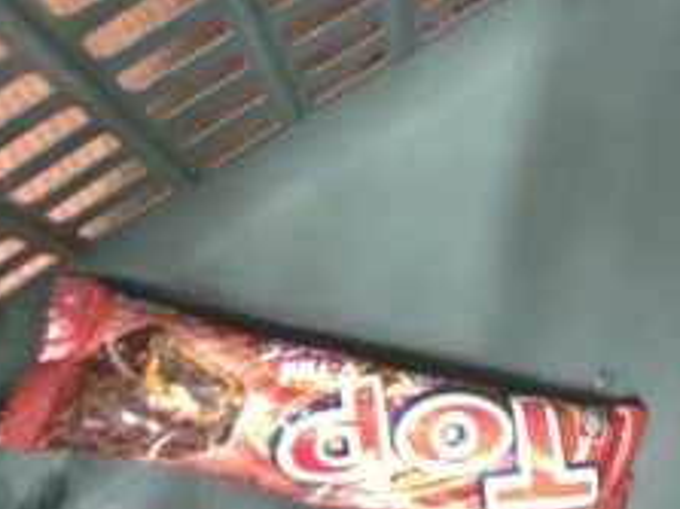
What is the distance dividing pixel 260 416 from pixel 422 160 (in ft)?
0.298

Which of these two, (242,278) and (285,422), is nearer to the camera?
(285,422)

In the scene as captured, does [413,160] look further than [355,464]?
Yes

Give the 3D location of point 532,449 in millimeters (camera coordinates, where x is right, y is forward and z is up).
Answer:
(55, 277, -55)

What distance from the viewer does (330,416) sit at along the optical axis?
280 mm

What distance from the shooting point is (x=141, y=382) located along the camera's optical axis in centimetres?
28.2

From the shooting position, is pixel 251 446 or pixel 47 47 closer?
pixel 47 47

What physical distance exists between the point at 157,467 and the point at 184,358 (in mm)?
41

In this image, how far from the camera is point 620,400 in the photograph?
0.298 m

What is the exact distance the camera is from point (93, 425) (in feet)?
0.928

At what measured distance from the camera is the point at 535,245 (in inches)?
11.92

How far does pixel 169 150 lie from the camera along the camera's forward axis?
0.260m

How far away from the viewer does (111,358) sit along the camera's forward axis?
0.285 m

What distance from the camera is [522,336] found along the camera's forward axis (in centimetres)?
30.1

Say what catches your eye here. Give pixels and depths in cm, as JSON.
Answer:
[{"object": "red snack bar", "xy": [321, 428], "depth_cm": 28.1}]

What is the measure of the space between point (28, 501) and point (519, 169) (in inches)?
6.95

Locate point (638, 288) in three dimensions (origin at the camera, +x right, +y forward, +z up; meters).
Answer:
(0.093, 0.301, -0.010)

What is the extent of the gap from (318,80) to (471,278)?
0.255ft
